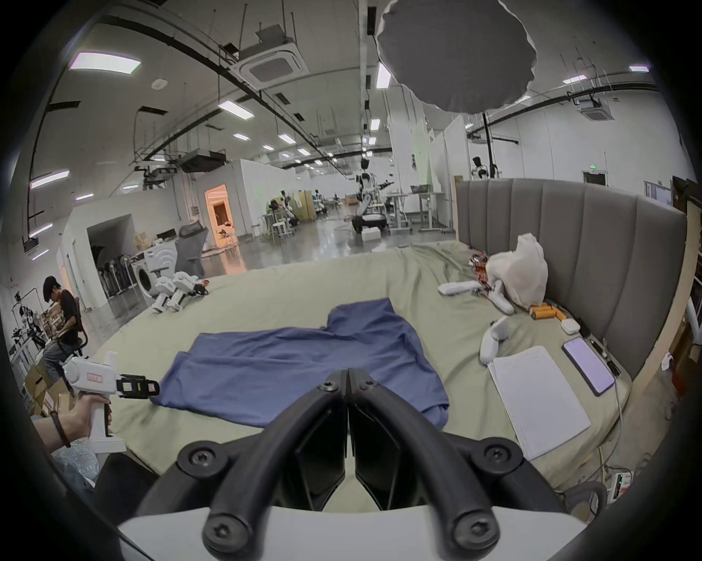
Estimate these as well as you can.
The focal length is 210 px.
Say the depth of pixel x=199, y=372. Answer in centimetres. Just the number.
41.2
Please tell me whether pixel x=455, y=247 or the blue shirt at x=295, y=363 is farther from the camera.
pixel x=455, y=247
How far into the scene is pixel x=299, y=137, counting from the camera, in centimetres? Just the number.
613.5
Measure the straight-line distance from pixel x=455, y=247 to the blue shirt at x=295, y=363. Answer in centimetres. Just the number.
94.1
Find out if pixel x=232, y=387 is farther than 70 cm from the camera
No
Range to pixel x=289, y=386, in centimetres? Just the number.
37.4
